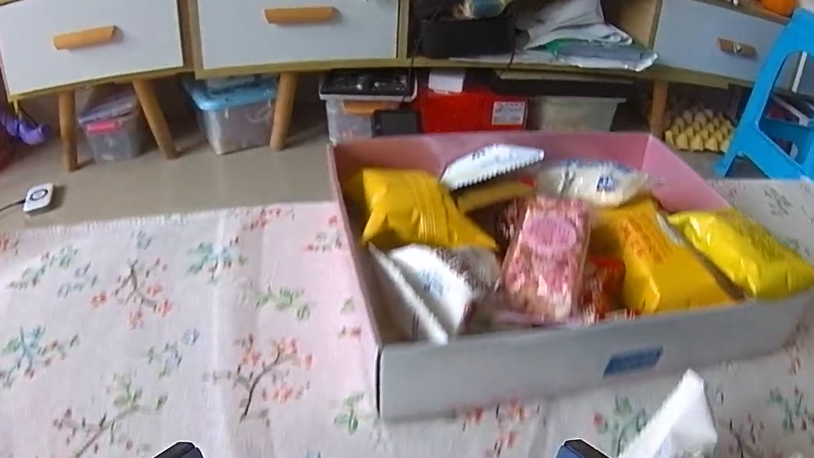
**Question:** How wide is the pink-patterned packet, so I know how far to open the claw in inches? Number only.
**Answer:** 1.5

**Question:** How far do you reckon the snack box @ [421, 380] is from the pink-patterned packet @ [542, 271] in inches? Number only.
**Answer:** 3.1

